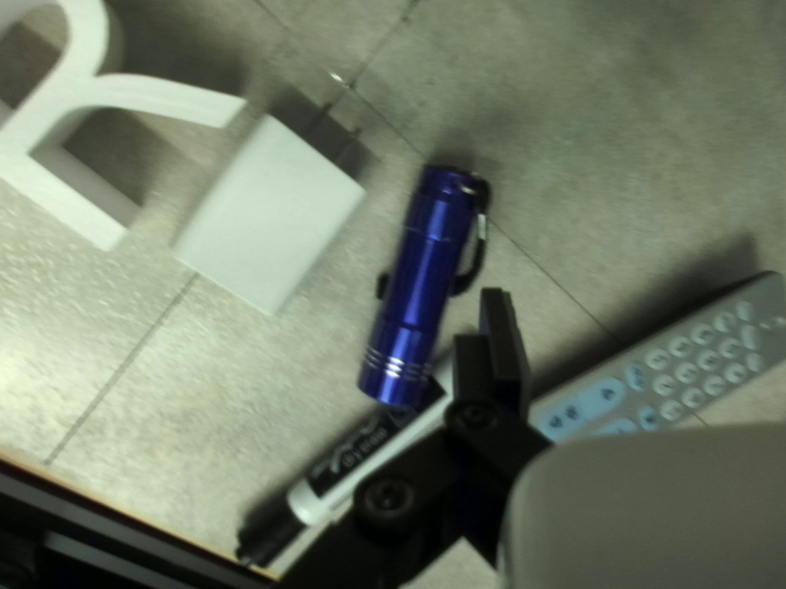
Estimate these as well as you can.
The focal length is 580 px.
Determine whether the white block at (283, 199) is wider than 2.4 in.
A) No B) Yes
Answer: A
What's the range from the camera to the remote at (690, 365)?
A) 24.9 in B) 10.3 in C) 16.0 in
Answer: B
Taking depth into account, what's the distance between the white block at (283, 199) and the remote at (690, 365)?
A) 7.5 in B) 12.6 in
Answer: A
